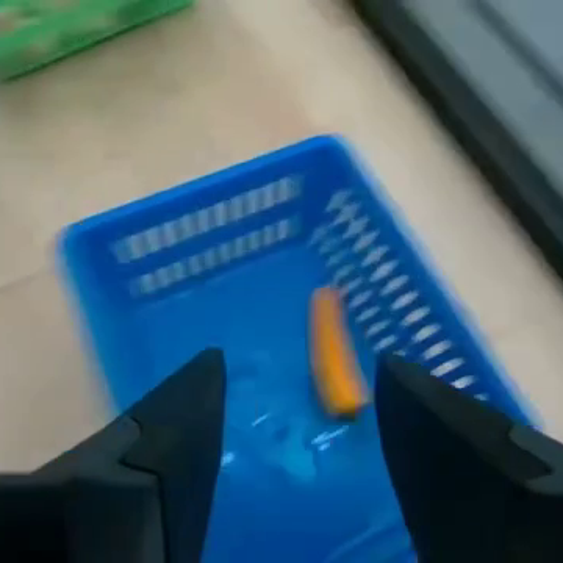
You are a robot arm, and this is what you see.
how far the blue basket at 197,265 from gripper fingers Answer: 0.114 m
